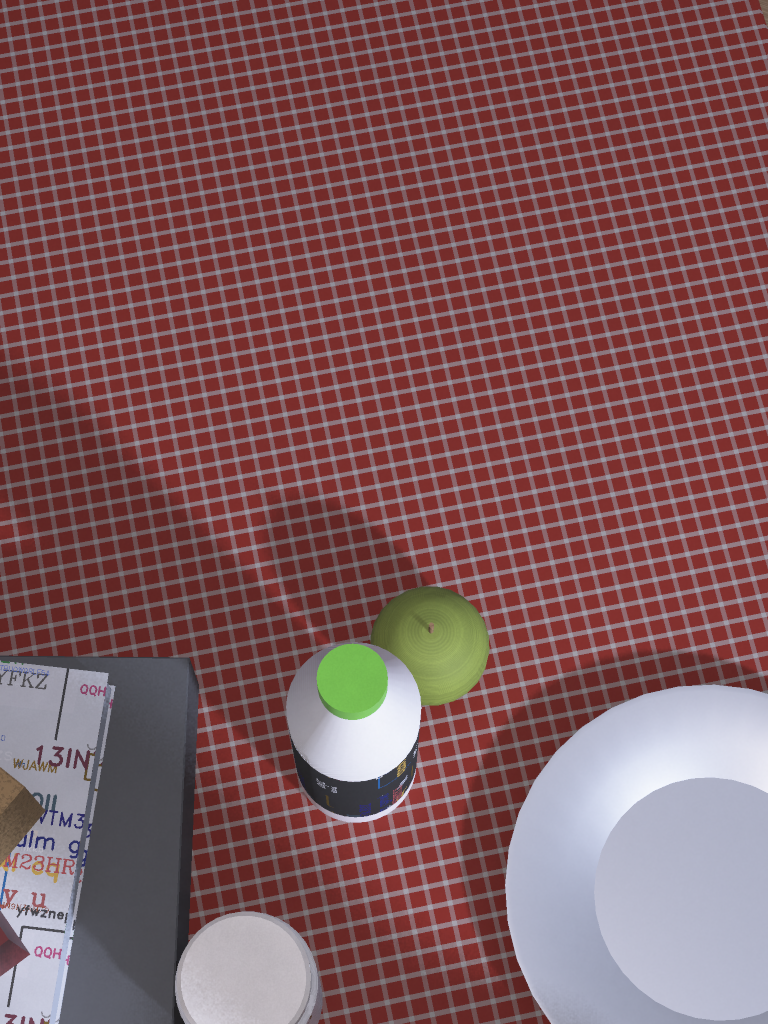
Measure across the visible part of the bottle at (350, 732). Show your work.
Physical size: about 5.7 cm
Edges: (289, 732), (418, 732)
Size in pixels = 418 - 289 = 129 px
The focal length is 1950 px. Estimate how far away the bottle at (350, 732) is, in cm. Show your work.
Distance = focal length * physical size / size in pixels = 1950 * 5.7 / 129 = 86.2 cm
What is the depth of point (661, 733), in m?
0.97
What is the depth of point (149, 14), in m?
1.12
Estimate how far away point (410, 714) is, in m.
0.86
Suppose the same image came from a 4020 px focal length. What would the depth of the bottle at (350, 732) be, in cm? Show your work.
Distance = focal length * physical size / size in pixels = 4020 * 5.7 / 129 = 177.6 cm
